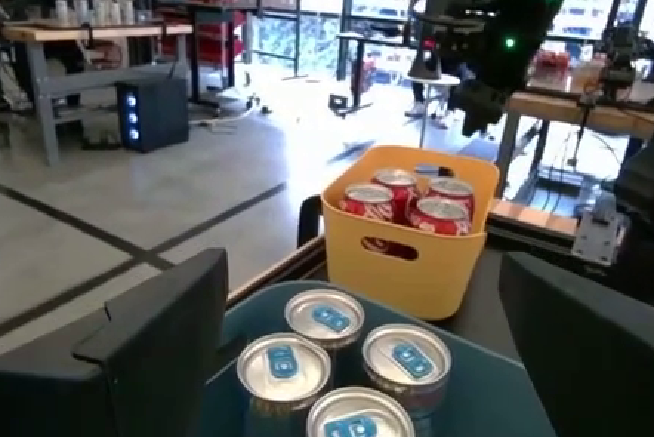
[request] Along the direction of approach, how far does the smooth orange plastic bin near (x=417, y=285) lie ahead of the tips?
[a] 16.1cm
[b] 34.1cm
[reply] b
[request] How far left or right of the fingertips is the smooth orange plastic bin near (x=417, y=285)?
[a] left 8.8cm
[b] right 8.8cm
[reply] b
